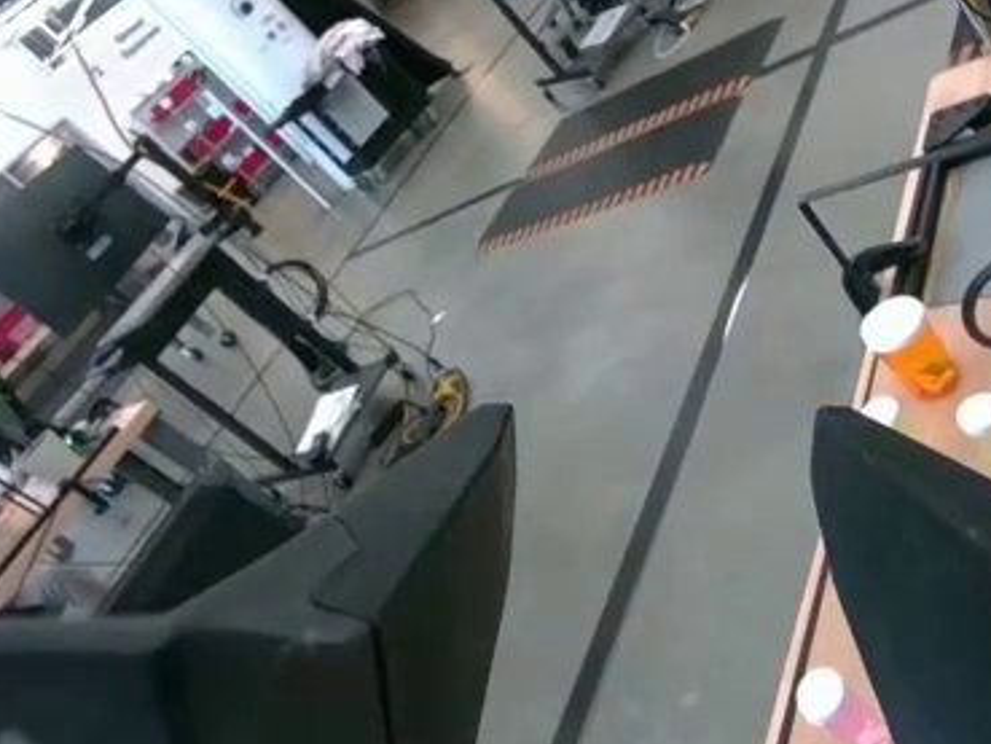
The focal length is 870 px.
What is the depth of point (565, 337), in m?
2.931
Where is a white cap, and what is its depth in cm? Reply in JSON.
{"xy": [892, 320], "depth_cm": 59.3}
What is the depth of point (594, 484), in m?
2.267
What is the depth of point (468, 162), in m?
5.093
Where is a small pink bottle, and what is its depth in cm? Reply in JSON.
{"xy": [833, 710], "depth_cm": 43.6}
